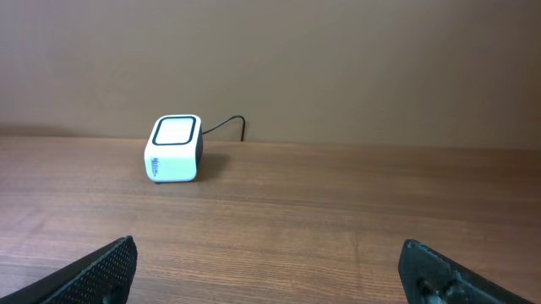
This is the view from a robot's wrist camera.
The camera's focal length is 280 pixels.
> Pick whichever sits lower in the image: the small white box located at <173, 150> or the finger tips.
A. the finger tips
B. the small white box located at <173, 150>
A
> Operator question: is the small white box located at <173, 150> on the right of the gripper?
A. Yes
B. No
B
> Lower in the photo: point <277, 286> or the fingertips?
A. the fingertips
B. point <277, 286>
B
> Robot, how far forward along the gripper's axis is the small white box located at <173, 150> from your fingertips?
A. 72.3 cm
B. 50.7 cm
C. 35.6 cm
C
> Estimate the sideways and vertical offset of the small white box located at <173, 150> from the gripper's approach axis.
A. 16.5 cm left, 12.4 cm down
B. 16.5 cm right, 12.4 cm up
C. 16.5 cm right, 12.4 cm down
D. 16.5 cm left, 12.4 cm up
A
